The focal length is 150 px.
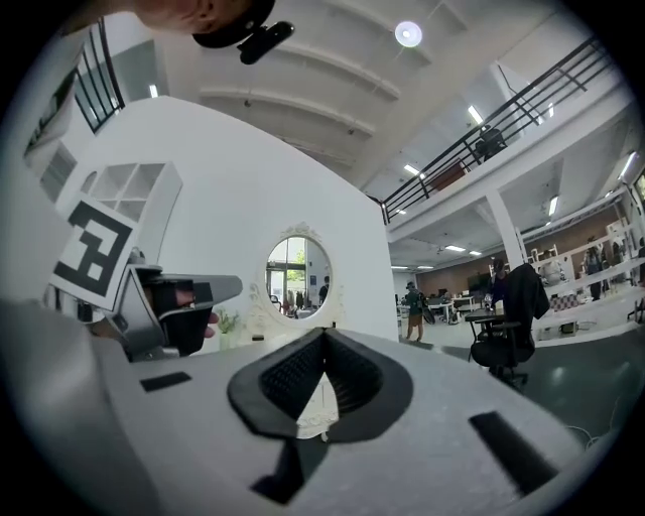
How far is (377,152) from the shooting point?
421.5 cm

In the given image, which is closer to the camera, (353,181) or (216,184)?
(216,184)

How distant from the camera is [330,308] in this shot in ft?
3.302

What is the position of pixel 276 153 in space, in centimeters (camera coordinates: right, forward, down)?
(-43.7, 124.8, -95.9)

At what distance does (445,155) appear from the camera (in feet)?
7.762

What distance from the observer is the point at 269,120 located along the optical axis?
3564mm

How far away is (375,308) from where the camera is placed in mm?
1186

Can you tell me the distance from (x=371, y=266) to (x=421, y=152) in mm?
4853

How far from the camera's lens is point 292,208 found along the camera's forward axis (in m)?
1.130

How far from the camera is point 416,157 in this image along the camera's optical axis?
3.890 m

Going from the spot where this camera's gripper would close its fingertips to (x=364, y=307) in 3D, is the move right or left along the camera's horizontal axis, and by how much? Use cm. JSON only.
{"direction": "right", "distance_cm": 33.1}

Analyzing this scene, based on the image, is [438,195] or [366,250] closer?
[366,250]

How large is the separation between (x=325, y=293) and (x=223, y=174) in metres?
1.205

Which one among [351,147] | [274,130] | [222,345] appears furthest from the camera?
[351,147]

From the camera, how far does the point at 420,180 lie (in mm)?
2981

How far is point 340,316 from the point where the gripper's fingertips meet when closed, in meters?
0.996

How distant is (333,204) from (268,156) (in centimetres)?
74.0

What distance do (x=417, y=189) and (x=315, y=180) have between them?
10.522 feet

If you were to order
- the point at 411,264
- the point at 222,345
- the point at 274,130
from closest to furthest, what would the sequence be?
the point at 222,345, the point at 274,130, the point at 411,264

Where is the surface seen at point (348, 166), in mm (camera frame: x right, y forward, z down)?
(933, 5132, -3279)

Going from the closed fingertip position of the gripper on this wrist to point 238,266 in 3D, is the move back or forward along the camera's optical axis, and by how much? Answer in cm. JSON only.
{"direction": "forward", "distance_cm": 76.9}

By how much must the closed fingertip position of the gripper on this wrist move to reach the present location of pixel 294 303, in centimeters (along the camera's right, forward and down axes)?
(-18.0, 86.8, 27.1)

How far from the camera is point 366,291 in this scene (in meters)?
1.187

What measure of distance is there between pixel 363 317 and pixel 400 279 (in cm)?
558.5

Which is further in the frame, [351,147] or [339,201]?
[351,147]

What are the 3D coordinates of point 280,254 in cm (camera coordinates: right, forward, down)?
(-29.3, 103.2, -0.5)

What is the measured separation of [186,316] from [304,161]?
158.8 cm
